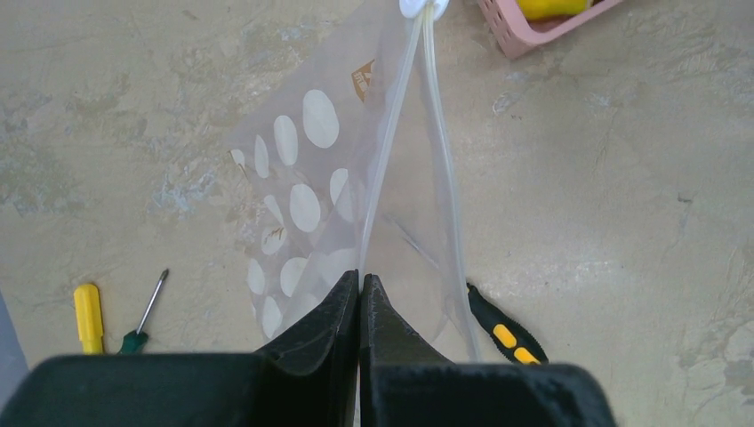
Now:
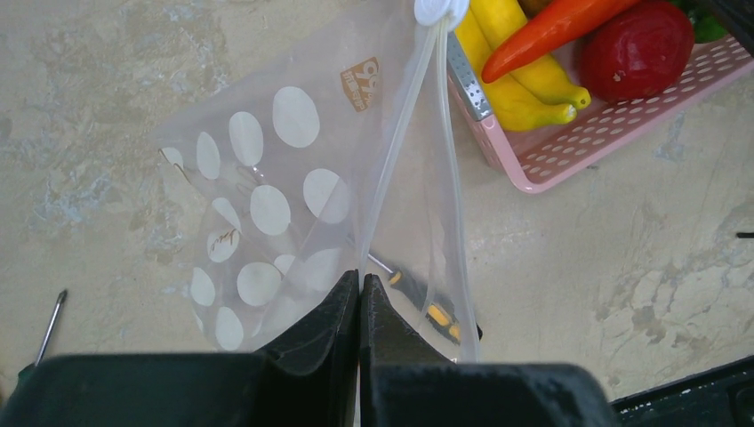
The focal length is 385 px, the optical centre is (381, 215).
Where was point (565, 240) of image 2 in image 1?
[647, 275]
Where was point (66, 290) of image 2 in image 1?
[168, 269]
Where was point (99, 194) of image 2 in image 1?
[204, 187]
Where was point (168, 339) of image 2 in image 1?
[245, 325]
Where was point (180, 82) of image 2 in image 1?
[283, 93]
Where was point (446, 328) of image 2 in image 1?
[511, 350]
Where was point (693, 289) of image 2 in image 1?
out of view
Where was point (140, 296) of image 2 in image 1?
[226, 283]
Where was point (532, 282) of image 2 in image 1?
[607, 315]
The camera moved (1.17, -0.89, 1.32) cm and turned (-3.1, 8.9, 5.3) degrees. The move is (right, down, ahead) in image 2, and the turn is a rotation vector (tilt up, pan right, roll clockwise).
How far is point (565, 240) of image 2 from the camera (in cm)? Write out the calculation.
In image 1: (647, 275)
Lens distortion: small
With the camera's turn undone = (647, 275) rotated by (3.1, -8.9, -5.3) degrees = (569, 230)
Shift in y = 230 - 240 = -10 px
Pixels from centre = 230 - 215 = 15 px
Depth = (focal length * move down - pixels from centre * move ahead) / shift = (385 * (-0.89) - 15 * 1.32) / (-10) = (-342.65 - 19.8) / (-10) = -362.45 / (-10) = 36.2 cm
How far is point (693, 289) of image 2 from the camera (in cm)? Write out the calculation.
In image 1: out of view, so can't triangulate
Depth by eye ≈ 39.0 cm
